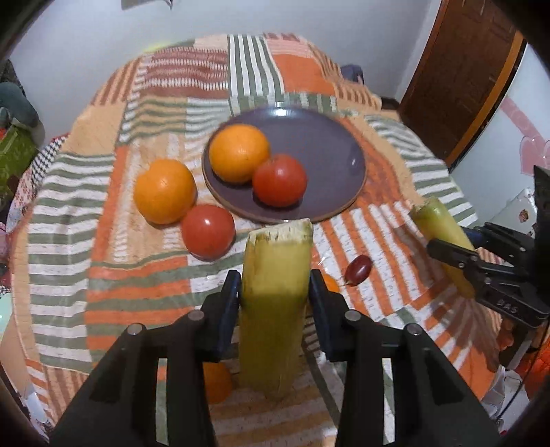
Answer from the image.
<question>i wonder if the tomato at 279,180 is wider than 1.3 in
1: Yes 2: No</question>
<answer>1</answer>
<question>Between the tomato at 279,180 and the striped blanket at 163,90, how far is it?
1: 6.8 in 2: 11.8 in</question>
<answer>2</answer>
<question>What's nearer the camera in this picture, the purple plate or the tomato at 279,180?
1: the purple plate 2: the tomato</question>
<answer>2</answer>
